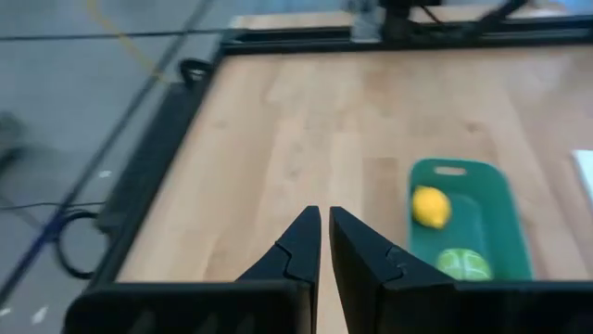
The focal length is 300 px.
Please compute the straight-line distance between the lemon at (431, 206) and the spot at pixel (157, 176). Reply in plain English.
Around 14.8 inches, point to point.
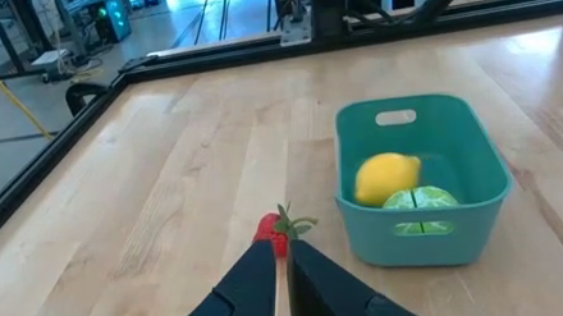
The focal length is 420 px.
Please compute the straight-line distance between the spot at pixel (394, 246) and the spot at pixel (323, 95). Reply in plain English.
Around 12.1 inches, point to point.
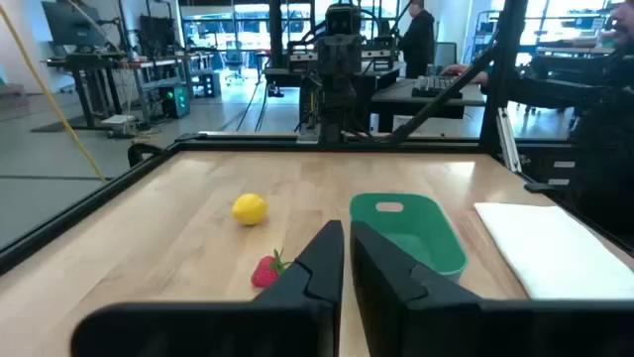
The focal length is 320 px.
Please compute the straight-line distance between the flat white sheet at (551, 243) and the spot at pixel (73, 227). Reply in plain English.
Around 24.4 inches, point to point.
